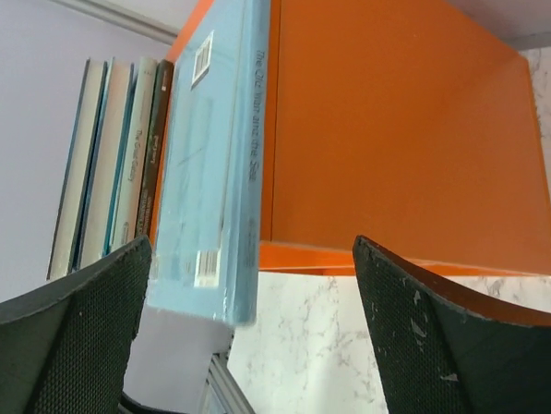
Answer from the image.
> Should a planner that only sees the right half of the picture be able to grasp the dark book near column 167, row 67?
no
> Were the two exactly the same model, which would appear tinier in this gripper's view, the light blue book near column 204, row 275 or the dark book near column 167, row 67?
the dark book
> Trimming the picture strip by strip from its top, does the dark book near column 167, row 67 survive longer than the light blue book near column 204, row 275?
no
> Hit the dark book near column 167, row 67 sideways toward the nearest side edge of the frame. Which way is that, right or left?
left
